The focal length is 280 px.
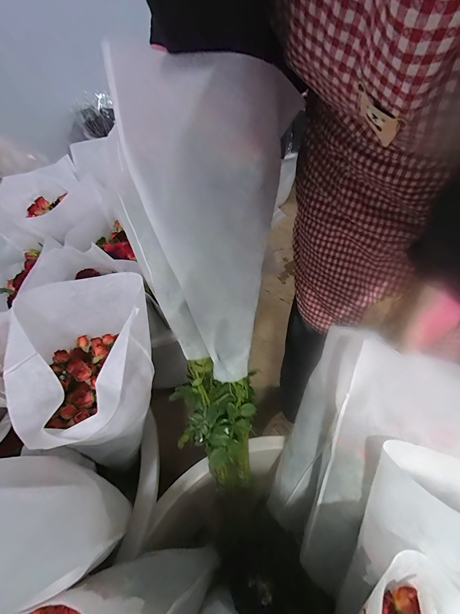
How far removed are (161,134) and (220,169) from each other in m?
0.065

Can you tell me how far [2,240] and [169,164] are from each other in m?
0.534

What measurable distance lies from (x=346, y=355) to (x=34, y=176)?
79.0 cm

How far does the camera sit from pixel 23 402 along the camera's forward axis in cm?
30.4

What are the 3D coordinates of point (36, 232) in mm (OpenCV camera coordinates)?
(-374, -144, 550)

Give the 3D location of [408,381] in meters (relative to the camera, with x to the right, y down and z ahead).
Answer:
(0.217, 0.091, 0.344)

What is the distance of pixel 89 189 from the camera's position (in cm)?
58.2

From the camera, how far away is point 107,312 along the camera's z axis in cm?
42.0

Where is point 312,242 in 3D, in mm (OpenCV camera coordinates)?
(153, -120, 528)

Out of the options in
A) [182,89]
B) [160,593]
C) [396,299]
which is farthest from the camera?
[396,299]

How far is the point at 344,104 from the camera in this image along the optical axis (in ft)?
0.803

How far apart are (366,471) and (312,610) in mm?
307

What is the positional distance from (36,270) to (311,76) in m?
0.515

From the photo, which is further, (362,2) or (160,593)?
(160,593)

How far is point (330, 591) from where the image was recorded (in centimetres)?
41.9

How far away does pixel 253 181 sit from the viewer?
29.0 cm

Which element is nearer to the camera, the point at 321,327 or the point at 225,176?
the point at 225,176

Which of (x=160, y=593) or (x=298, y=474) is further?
(x=298, y=474)

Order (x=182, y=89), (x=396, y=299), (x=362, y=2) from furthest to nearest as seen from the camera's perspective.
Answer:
(x=396, y=299) → (x=182, y=89) → (x=362, y=2)

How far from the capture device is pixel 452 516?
0.257 meters

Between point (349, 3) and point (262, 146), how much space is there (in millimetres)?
116

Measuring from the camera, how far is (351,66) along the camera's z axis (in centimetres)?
20.0

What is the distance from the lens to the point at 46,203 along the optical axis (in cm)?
68.8
